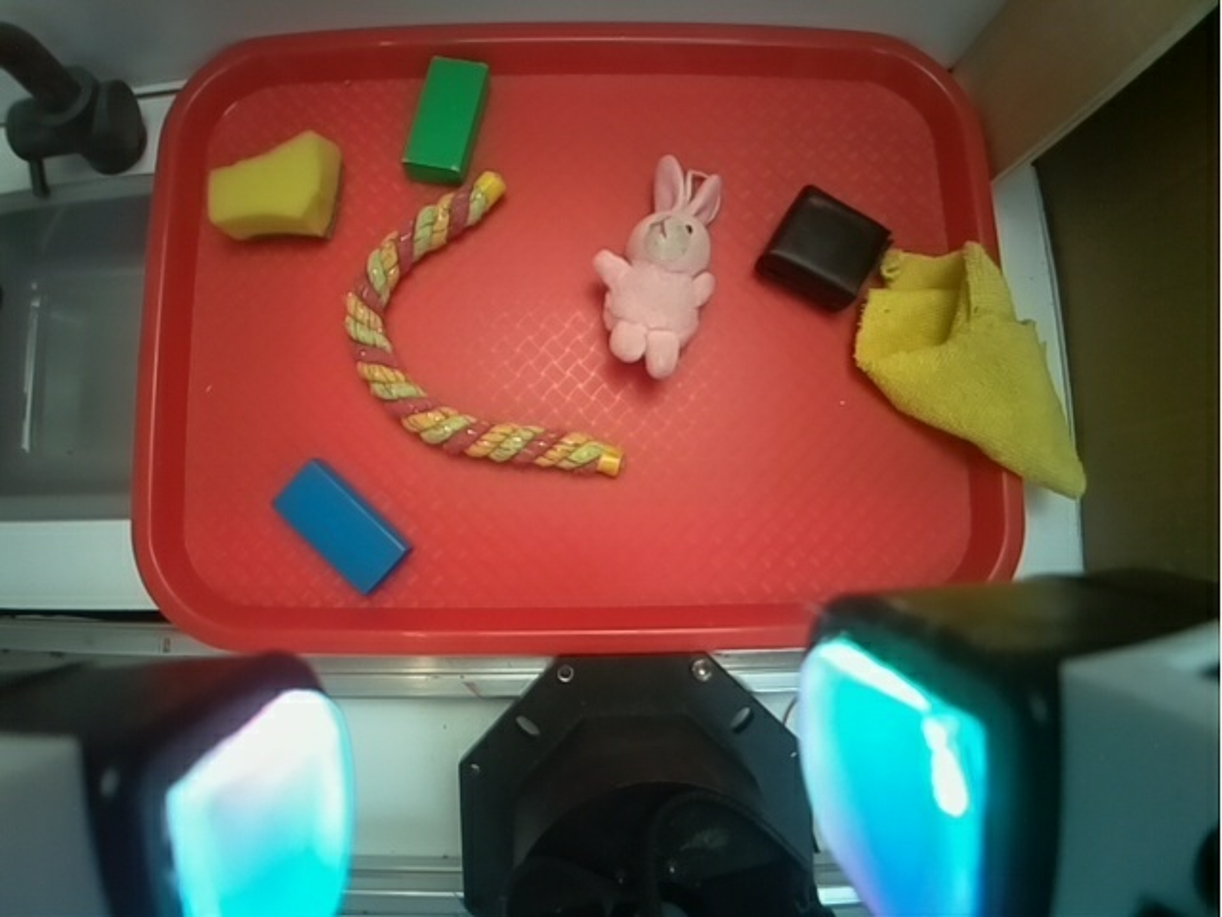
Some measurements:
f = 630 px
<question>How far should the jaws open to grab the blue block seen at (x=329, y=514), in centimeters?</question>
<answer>roughly 3.0 centimeters</answer>
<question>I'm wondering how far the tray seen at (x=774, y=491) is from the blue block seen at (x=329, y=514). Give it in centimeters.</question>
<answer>roughly 20.1 centimeters</answer>
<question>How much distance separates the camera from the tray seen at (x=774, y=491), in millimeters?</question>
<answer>roughly 290 millimeters</answer>
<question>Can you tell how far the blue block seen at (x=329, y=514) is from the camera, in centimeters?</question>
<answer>roughly 27.7 centimeters</answer>
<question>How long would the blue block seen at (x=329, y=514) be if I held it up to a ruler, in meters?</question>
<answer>roughly 0.059 meters</answer>
